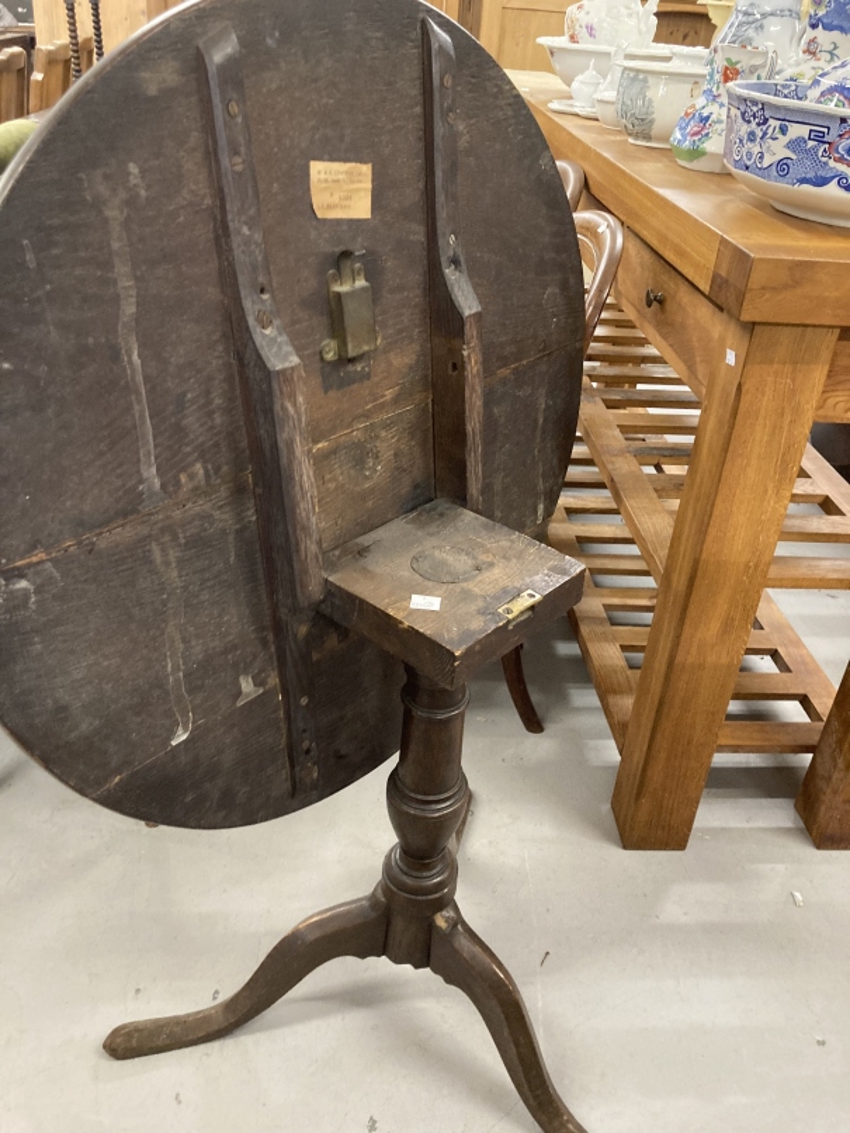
(1) Next: overall length of the brass latch plate at pixel <350, 311>. Round it.
Solution: 0.1 metres
(2) For my lab report, what is the width of the square wooden block? Round it.
Solution: 0.2 metres
(3) How far is the table drawer from me, looking through this camera? Round it.
Solution: 1.8 metres
(4) Would the brass latch plate at pixel <350, 311> go between two walls 0.02 metres apart? (yes/no)
Solution: no
(5) Let me know the length of the wooden table leg at pixel <718, 574>. Round it.
Solution: 0.7 metres
